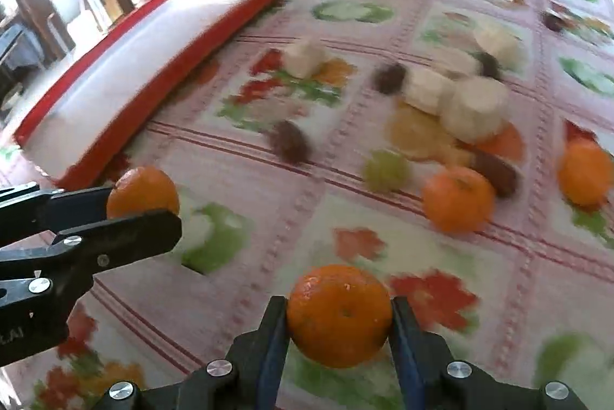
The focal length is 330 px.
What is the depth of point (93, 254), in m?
0.092
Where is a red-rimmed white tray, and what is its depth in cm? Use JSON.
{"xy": [86, 118], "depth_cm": 25.4}
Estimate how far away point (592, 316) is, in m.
0.125
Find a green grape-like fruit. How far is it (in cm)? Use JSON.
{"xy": [387, 169], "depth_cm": 16.7}
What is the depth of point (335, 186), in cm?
18.0
